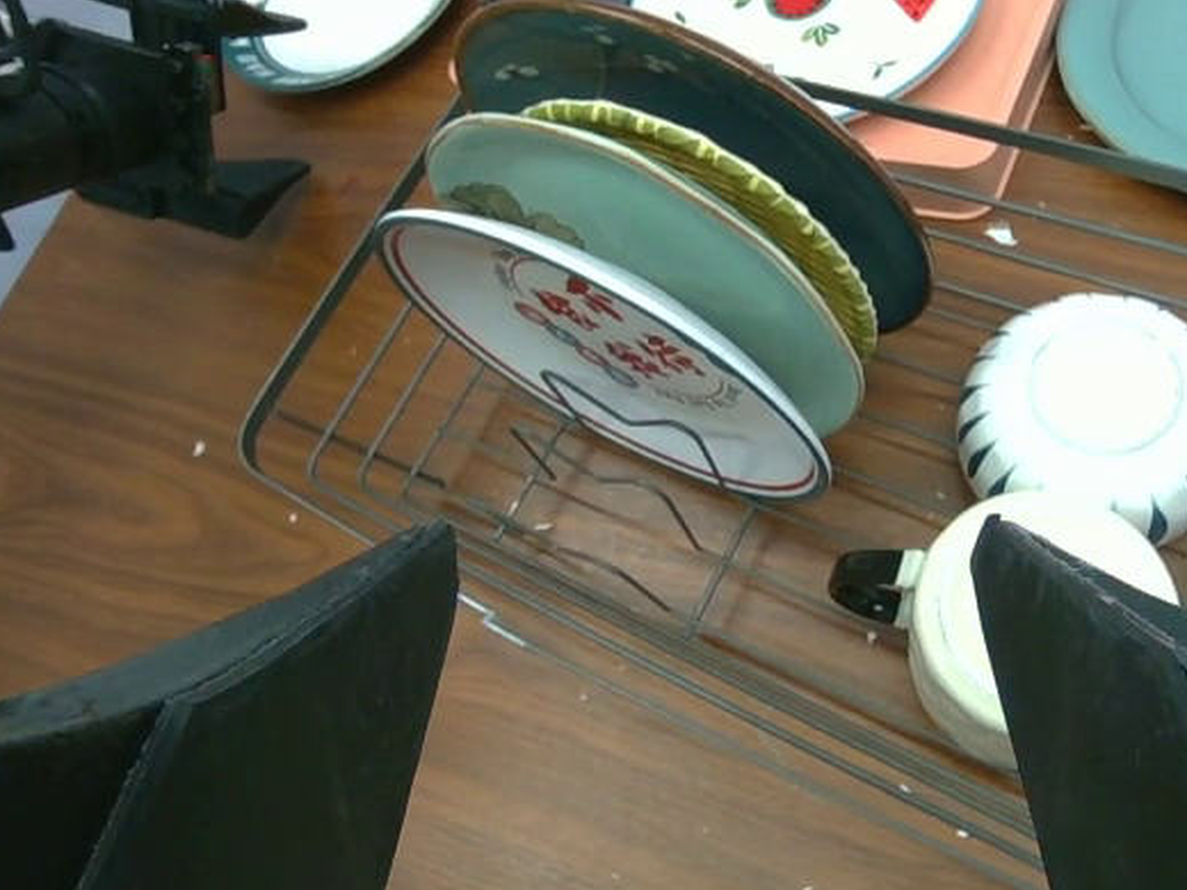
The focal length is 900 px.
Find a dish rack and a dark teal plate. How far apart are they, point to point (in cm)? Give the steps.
Dish rack: pixel (375, 425), depth ≈ 50.4 cm
Dark teal plate: pixel (528, 53), depth ≈ 33.9 cm
Offset across the image ≈ 18.5 cm
Depth offset = 50.4 − 33.9 = 16.5 cm
Distance = √(offset across the image² + depth offset²) = √(18.5² + 16.5²) = 24.8 cm
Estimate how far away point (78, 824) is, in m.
0.063
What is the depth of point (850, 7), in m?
0.501
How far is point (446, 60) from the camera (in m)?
0.599
